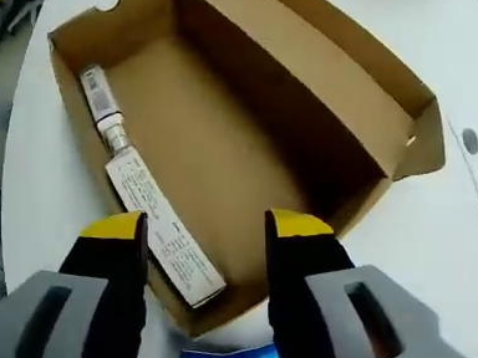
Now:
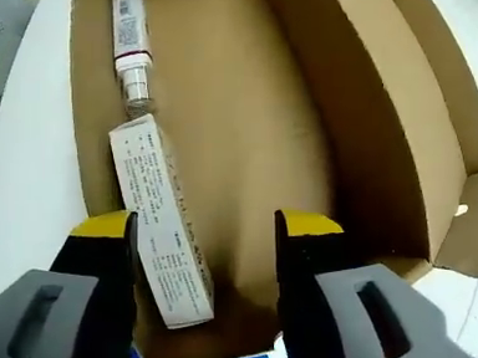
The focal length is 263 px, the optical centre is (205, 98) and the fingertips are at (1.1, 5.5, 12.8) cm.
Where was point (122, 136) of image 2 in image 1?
[115, 165]
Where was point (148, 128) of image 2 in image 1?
[134, 155]
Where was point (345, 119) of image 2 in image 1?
[283, 116]
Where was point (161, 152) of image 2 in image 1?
[147, 170]
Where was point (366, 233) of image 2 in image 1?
[330, 182]
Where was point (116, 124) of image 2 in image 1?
[109, 161]
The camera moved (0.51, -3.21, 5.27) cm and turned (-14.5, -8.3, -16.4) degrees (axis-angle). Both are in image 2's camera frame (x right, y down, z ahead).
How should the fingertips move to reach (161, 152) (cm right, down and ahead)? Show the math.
In image 1: (147, 170)
Lens distortion: small
Corrected for the turn = (147, 170) rotated by (14.5, 8.3, 16.4) degrees = (179, 89)
Parallax in y = 89 - 152 = -63 px
Pixels from centre = 89 - 98 = -9 px
Depth = (focal length · move down - pixels from centre · move ahead) / parallax = (263 · (-3.21) - (-9) · 5.27) / (-63) = (-844.23 - (-47.43)) / (-63) = -796.8 / (-63) = 12.6 cm
Right of the camera = (x - centre x) · depth / focal length = (161 - 205) · 12.6 / 263 = -2.1 cm
Down from the camera = (y - centre y) · depth / focal length = (152 - 98) · 12.6 / 263 = 2.6 cm
From the fingertips = (right, down, depth) - fingertips = (-2.1, 2.6, 12.6) - (1.1, 5.5, 12.8) = (-3.2, -2.9, -0.2) cm
Would the fingertips close on that exact spot? no
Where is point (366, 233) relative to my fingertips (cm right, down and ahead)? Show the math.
In image 1: (330, 182)
Lens distortion: too large to triangulate
Depth ≈ 13.7 cm
Right of the camera ≈ 11.0 cm
Down from the camera ≈ 9.2 cm
From the fingertips = (right, down, depth) - fingertips = (11.0, 9.2, 13.7) - (1.1, 5.5, 12.8) = (9.9, 3.7, 0.9) cm
Would the fingertips close on that exact spot? no
